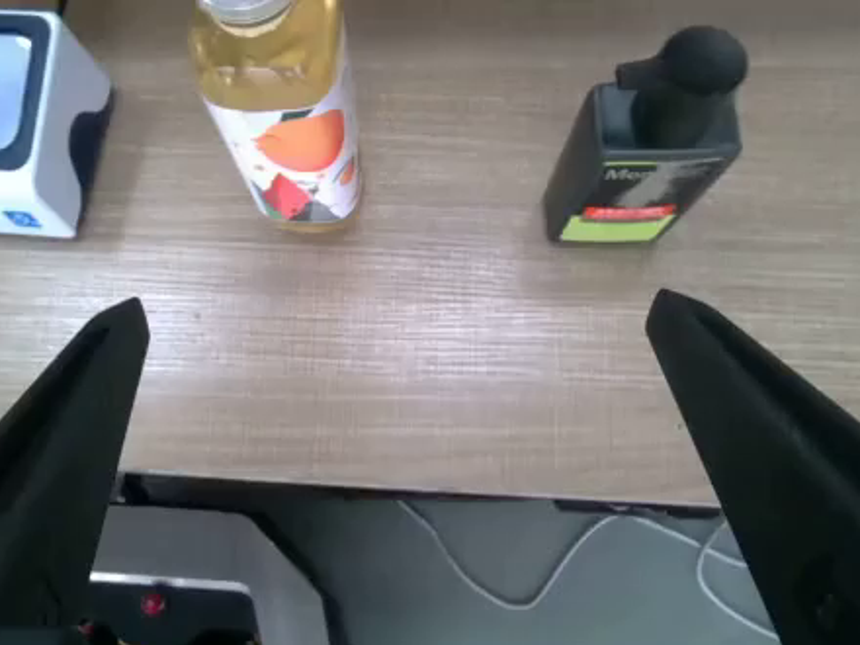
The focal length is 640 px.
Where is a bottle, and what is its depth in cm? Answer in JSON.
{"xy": [268, 42], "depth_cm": 24.1}
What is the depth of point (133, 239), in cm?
39.2
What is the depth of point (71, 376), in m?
0.10
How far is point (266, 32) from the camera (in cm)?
23.8
